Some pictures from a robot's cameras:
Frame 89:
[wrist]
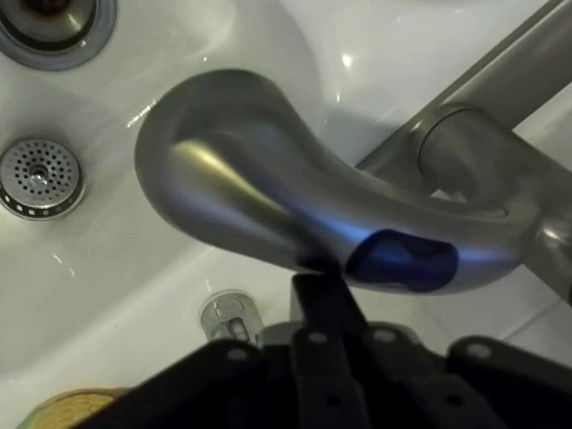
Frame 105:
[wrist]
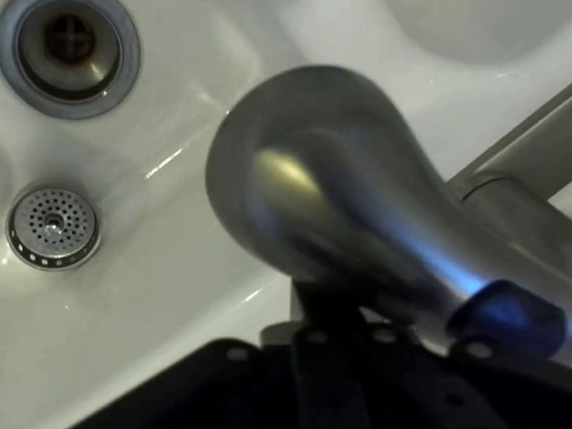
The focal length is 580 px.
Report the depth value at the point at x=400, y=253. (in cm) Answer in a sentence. The camera sees the point at x=400, y=253 at a depth of 14.6 centimetres.
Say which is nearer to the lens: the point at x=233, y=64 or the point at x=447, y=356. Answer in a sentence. Between the point at x=233, y=64 and the point at x=447, y=356, the lens is nearest to the point at x=447, y=356.
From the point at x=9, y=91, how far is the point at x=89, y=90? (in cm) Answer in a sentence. Between the point at x=9, y=91 and the point at x=89, y=90, the distance is 6.6 centimetres.
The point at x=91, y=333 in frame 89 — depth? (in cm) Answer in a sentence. The point at x=91, y=333 in frame 89 lies at roughly 42.1 centimetres from the camera.
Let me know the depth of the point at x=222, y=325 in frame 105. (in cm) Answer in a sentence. Measured from the camera, the point at x=222, y=325 in frame 105 is 39.7 centimetres away.
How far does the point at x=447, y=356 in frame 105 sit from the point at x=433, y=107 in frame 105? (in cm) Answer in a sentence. The segment joining the point at x=433, y=107 in frame 105 and the point at x=447, y=356 in frame 105 has a length of 27.3 centimetres.
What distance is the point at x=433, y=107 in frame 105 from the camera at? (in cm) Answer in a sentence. The depth of the point at x=433, y=107 in frame 105 is 37.6 centimetres.
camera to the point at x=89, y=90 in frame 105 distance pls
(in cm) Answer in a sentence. From where the picture was taken, the point at x=89, y=90 in frame 105 is about 48.9 centimetres away.
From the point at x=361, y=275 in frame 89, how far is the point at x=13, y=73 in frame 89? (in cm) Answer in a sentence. The distance of the point at x=361, y=275 in frame 89 from the point at x=13, y=73 in frame 89 is about 43.8 centimetres.
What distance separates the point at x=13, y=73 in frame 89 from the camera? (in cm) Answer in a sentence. The camera is separated from the point at x=13, y=73 in frame 89 by 49.0 centimetres.
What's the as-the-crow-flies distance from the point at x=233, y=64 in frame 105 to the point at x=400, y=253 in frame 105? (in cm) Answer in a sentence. The Euclidean distance from the point at x=233, y=64 in frame 105 to the point at x=400, y=253 in frame 105 measures 39.3 centimetres.
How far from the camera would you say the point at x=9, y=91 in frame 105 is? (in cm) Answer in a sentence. The distance between the lens and the point at x=9, y=91 in frame 105 is 46.7 centimetres.
